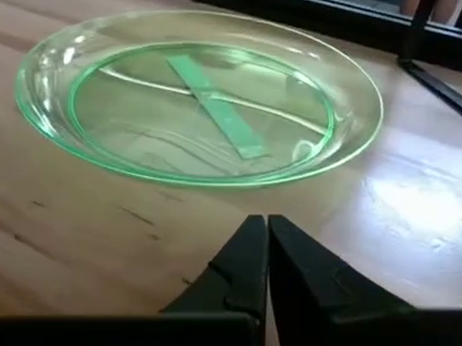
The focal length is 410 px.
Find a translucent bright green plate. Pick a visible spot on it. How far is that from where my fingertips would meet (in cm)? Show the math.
Where the fingertips would meet: pixel (270, 232), depth ~ 10.9 cm
Translucent bright green plate: pixel (195, 99), depth ~ 20.3 cm
Ahead = object depth - fingertip depth = 20.3 - 10.9 = 9.4 cm
Right of the fingertips ~ -2.9 cm
Down from the fingertips ~ -5.1 cm
Distance = sqrt(ahead**2 + right**2 + down**2) = sqrt(9.4**2 + (-2.9)**2 + (-5.1)**2) = 11.1 cm
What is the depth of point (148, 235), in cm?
12.8
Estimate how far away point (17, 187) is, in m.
0.14
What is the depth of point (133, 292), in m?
0.11
